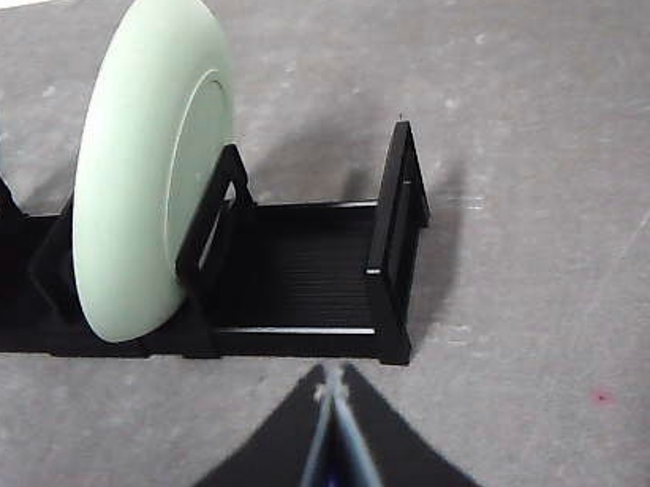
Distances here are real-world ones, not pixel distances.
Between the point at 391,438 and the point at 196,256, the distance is 12 inches.
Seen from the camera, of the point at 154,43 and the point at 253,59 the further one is the point at 253,59.
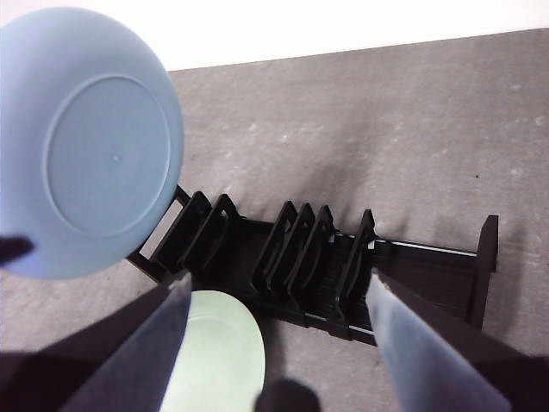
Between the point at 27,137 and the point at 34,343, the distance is 18 inches.
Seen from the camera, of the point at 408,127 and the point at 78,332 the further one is the point at 408,127.
